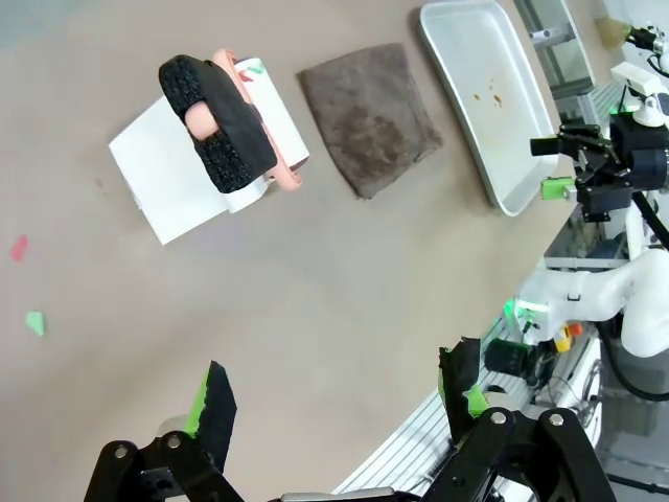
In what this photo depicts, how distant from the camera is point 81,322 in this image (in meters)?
0.27

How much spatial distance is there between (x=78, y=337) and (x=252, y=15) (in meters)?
0.36

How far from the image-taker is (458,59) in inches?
20.75

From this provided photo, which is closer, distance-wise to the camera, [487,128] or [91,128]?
[91,128]

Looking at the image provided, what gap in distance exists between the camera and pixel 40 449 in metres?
0.23

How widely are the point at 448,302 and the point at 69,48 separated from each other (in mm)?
549

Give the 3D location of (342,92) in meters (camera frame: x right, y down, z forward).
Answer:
(0.001, -0.198, 0.390)

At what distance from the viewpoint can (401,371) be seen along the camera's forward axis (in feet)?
1.55

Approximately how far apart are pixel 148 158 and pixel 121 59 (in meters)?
0.11

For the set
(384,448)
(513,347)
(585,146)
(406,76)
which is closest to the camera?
(585,146)

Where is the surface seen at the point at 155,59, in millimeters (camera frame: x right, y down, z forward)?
(-174, -197, 285)

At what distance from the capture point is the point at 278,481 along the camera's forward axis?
1.234 feet

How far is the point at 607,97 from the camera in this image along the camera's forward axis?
1584 mm

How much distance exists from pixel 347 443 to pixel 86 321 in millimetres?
323

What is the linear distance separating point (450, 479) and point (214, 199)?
0.824ft

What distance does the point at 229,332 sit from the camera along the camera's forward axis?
344 millimetres

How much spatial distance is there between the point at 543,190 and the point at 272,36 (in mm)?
328

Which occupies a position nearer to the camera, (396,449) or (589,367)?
(396,449)

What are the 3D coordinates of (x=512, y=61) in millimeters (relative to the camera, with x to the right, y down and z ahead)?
(345, -420, 626)

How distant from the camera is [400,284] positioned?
1.524 feet

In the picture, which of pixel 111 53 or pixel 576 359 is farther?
pixel 576 359

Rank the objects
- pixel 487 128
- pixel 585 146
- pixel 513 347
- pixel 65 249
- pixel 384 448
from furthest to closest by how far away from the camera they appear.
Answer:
pixel 513 347
pixel 384 448
pixel 487 128
pixel 585 146
pixel 65 249

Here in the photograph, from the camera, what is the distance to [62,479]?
0.24m
